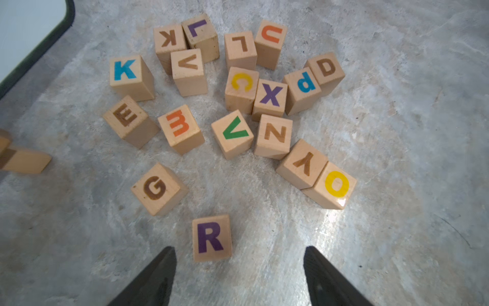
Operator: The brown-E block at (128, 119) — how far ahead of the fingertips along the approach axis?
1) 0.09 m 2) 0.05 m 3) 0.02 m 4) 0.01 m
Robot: 1) 0.09 m
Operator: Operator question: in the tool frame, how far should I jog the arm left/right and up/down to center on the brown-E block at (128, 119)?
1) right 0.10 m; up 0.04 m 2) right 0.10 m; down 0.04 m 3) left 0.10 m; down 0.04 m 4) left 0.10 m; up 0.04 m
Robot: 4) left 0.10 m; up 0.04 m
